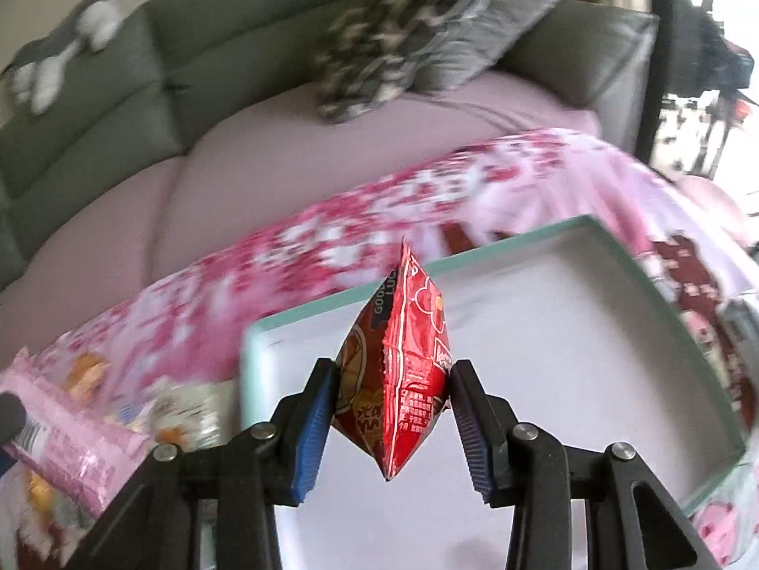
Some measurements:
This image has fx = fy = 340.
Reply with right or left: which side of the red snack packet is the tray located at (x=559, y=321) on in the image?
Right
Given a maximum jaw aperture of 2 centimetres, is the red snack packet narrow enough to be grasped between the jaws?
No
To get the tray located at (x=559, y=321) over to the red snack packet, would it have to move closer to the camera or farther from the camera?
Closer
